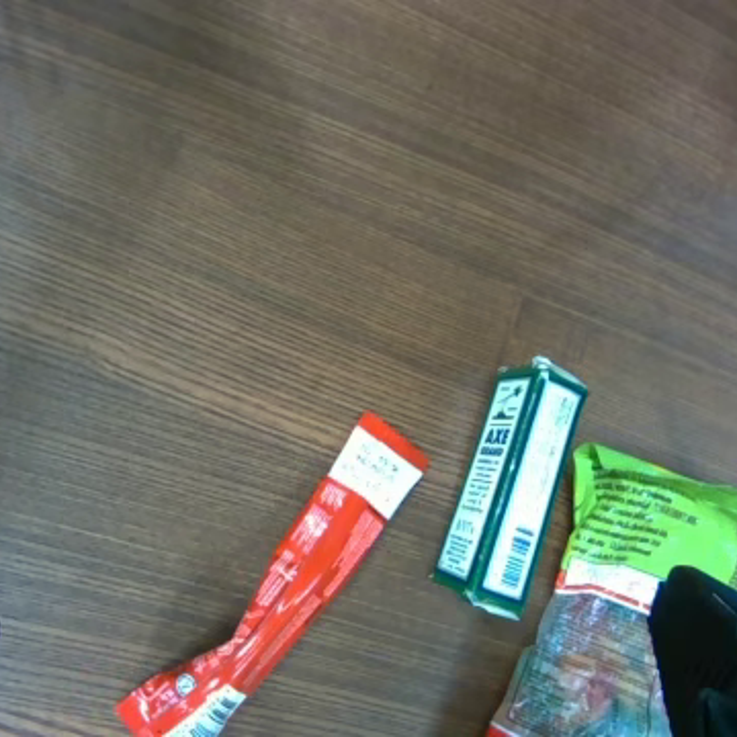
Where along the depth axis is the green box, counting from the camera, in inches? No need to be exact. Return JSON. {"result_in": 10}
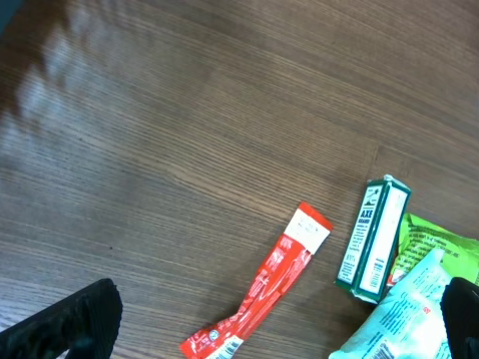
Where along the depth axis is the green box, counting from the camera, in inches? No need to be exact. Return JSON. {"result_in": 10}
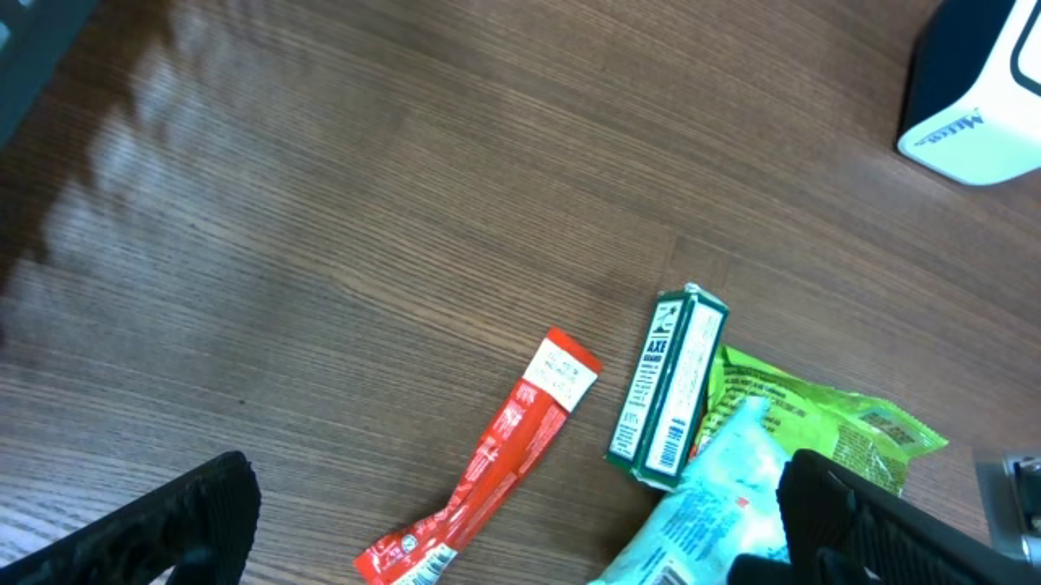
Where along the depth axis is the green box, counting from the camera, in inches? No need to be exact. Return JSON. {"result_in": 10}
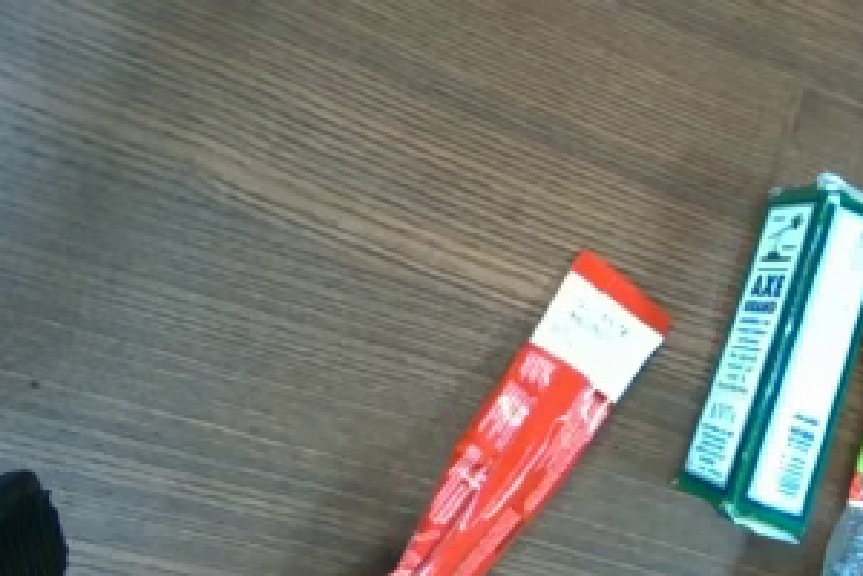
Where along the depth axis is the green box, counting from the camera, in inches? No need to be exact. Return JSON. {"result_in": 10}
